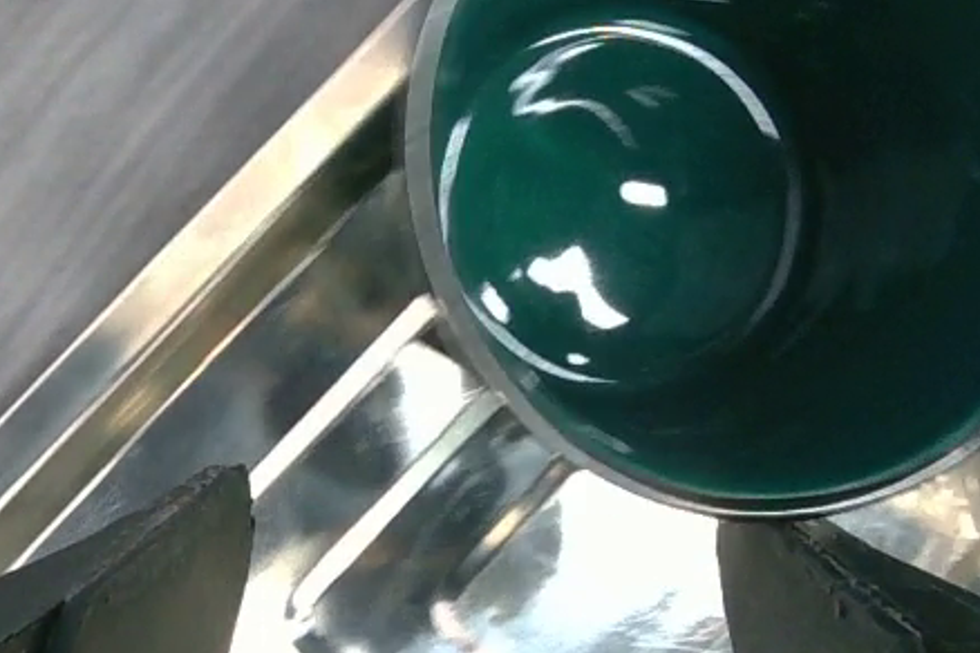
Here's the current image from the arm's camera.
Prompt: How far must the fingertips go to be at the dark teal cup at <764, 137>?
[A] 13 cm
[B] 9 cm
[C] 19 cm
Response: [B]

